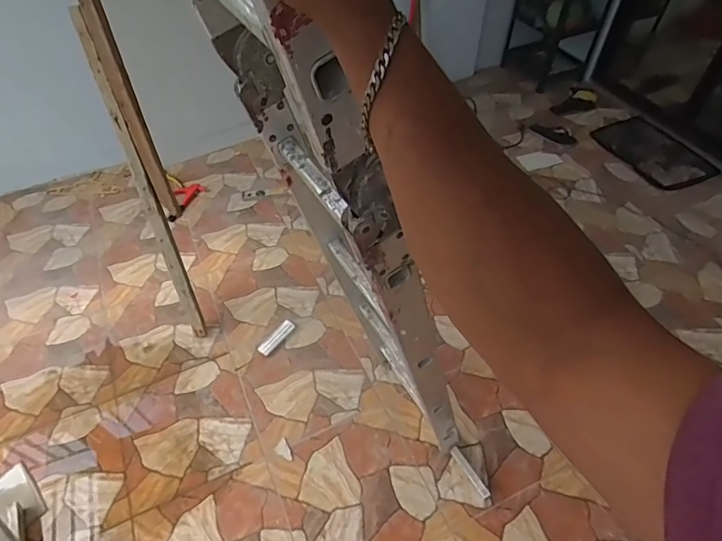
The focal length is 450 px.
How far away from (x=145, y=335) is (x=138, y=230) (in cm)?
53.8

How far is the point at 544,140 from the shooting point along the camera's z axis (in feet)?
7.335

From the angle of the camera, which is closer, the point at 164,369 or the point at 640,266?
the point at 164,369

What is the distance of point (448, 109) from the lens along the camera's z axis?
0.253 m

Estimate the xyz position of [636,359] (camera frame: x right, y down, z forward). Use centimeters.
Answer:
(12.8, 4.2, 21.7)

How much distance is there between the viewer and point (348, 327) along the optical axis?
1638mm

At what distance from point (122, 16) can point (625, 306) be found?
217.7 centimetres

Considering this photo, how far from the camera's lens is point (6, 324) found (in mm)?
1631

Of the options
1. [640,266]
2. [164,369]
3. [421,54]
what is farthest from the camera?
[640,266]

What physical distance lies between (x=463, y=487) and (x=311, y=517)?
1.443 ft

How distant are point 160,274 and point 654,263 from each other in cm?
195.7

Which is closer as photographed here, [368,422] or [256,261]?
[368,422]

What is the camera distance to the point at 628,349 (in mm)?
221

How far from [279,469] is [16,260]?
4.719ft

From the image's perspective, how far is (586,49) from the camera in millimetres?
2254

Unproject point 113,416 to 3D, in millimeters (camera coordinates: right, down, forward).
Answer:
(-806, 473, 1428)

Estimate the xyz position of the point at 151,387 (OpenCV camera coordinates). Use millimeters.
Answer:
(-716, 398, 1508)

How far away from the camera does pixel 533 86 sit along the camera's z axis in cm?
238.4

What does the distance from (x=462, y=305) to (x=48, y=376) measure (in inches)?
68.20

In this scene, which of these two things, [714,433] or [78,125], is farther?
[78,125]

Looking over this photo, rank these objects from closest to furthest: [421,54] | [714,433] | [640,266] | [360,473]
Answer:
[714,433] < [421,54] < [360,473] < [640,266]

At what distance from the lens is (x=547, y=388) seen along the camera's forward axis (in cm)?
23.5

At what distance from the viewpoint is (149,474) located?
133.7cm
